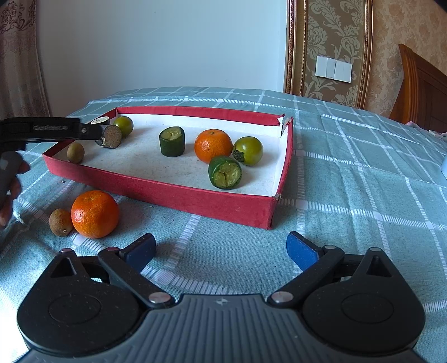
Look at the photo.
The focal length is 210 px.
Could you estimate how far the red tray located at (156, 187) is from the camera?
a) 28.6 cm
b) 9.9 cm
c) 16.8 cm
c)
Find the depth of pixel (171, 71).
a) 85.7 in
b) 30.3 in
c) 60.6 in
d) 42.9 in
b)
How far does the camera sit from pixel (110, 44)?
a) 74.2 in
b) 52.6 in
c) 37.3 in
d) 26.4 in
d)
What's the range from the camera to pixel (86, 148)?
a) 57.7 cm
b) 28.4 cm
b)
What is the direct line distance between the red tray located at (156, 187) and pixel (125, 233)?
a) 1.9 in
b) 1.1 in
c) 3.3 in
a)
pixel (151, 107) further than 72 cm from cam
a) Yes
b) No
b)
